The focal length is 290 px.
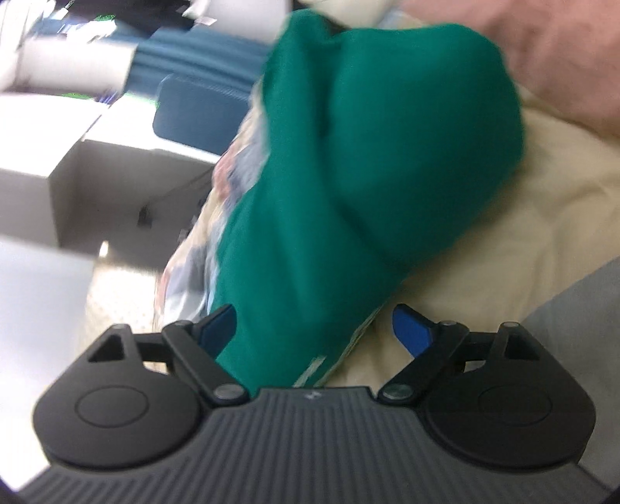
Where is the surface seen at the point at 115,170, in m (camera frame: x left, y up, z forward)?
(1.130, 0.406, 1.291)

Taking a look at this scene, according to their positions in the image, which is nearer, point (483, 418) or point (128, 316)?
point (483, 418)

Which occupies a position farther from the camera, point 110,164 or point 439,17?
point 110,164

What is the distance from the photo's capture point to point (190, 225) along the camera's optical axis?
1.637m

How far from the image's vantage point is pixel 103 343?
6.7cm

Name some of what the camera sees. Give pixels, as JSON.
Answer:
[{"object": "green garment", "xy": [349, 174]}]

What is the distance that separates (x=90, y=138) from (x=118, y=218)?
1.746ft

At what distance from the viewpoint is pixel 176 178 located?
1466 millimetres

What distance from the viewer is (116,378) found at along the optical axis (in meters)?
0.050

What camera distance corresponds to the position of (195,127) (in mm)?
1313

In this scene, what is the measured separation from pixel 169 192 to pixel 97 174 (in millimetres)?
474

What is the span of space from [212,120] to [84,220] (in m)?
0.969

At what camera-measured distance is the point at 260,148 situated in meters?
0.566

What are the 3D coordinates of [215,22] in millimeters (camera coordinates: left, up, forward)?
(740, 1618, 1558)

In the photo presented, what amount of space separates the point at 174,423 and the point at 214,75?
225.3cm

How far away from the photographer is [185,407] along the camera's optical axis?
0.047m

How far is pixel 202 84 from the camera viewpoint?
1176 millimetres

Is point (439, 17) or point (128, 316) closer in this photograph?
point (439, 17)
